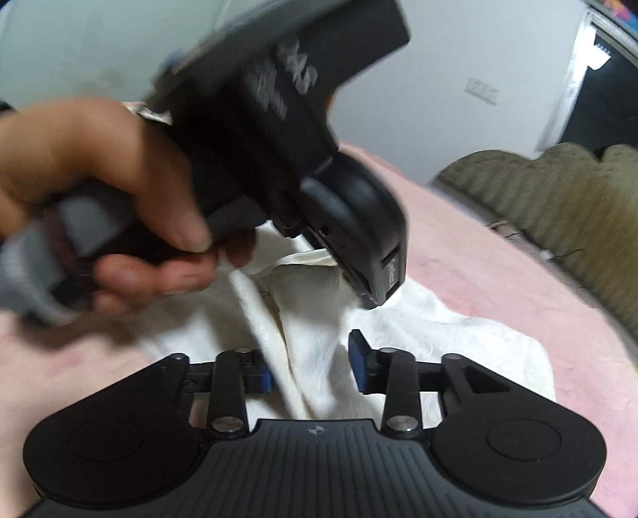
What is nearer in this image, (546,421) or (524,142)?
(546,421)

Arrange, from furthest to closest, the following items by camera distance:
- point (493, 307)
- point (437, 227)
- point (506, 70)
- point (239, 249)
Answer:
point (506, 70) > point (437, 227) > point (493, 307) > point (239, 249)

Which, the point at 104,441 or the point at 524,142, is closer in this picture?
the point at 104,441

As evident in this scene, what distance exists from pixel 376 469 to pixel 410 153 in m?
1.61

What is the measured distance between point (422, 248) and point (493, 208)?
1.11 m

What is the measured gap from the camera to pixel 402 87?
52.83 inches

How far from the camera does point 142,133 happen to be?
78 mm

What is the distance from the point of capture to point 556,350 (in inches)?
12.54

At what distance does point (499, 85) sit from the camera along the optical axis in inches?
42.09

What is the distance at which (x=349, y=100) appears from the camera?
59.46 inches

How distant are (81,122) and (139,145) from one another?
0.02m

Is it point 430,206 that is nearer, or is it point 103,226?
point 103,226

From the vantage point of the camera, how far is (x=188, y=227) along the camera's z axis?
0.10 meters

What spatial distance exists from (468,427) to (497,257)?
583 mm

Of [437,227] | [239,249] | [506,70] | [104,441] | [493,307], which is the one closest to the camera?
[104,441]

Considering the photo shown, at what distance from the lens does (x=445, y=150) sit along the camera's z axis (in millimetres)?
1332

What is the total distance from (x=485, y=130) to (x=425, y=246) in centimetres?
120.4

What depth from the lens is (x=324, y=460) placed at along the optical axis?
48 millimetres

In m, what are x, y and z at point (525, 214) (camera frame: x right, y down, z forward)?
(0.996, -0.257, 1.159)

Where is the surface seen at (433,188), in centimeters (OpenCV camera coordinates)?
(60.1, -41.2, 142.6)

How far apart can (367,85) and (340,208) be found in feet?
5.56

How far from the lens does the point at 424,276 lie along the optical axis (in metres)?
0.35

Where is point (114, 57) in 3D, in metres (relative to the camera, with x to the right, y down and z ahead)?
(-0.596, -0.618, 0.545)
